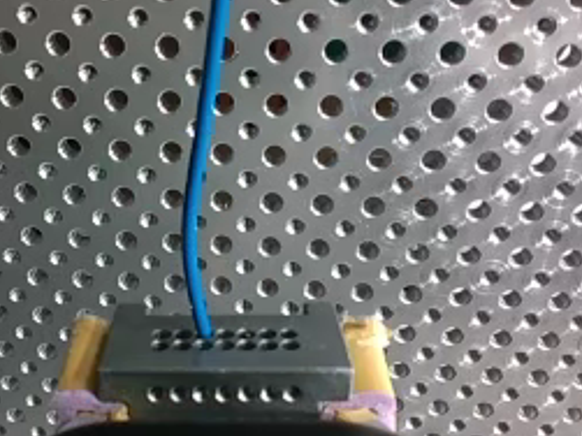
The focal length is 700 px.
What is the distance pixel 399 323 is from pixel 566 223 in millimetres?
77

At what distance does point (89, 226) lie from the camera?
0.282m

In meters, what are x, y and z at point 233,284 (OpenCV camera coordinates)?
(-0.025, 0.028, 0.296)

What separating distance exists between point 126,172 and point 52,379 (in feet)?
0.378

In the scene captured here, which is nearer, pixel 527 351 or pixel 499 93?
pixel 499 93

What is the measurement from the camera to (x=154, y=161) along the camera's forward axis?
27.1cm

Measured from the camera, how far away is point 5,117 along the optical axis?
0.857 ft

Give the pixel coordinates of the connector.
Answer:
(219, 346)

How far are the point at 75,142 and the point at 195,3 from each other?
0.247 ft

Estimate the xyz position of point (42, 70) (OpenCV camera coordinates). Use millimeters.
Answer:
(-93, -56, 258)

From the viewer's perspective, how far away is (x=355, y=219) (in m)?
0.283

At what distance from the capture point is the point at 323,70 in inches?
10.12

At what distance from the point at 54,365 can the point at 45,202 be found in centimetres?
8.4

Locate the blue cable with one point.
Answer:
(195, 177)

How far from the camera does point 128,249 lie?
0.288 meters

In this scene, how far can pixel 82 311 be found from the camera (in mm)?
303

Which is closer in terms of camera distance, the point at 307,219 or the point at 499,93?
the point at 499,93

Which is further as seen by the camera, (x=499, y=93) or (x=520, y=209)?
(x=520, y=209)

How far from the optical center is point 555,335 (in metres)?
0.312
